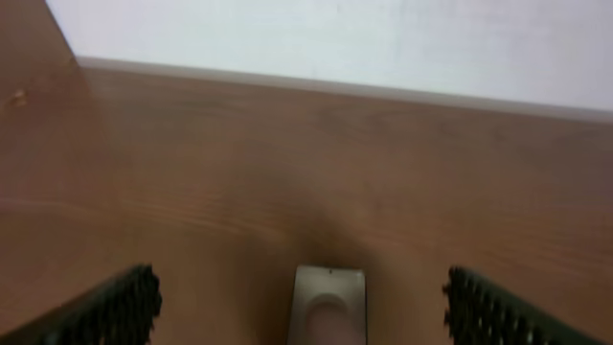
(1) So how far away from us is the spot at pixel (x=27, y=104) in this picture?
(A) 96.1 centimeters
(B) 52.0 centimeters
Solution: B
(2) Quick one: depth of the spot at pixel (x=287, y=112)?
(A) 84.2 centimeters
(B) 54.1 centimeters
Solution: B
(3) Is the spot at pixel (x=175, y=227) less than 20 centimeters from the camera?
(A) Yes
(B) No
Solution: B
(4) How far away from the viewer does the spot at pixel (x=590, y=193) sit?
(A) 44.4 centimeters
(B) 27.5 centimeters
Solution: A
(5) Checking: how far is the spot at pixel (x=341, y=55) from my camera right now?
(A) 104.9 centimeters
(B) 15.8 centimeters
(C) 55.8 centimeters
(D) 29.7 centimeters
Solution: C
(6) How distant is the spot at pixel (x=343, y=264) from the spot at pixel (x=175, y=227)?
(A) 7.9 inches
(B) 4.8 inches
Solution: A
